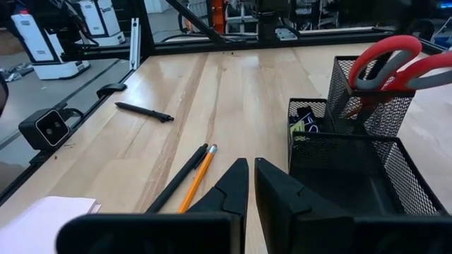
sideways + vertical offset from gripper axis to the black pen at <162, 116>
left 11.8 centimeters / down 6.0 centimeters
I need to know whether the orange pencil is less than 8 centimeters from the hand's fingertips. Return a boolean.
false
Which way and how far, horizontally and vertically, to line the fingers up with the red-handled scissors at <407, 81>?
right 13.8 centimeters / up 2.6 centimeters
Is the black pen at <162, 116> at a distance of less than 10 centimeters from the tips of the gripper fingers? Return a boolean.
false
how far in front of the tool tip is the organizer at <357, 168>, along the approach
about 12.6 centimeters
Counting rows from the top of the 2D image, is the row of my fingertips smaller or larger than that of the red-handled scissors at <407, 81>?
larger
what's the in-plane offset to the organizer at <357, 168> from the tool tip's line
right 13.5 centimeters / down 7.7 centimeters
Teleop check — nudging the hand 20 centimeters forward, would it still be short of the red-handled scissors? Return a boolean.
false
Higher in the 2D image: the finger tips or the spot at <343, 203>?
the finger tips
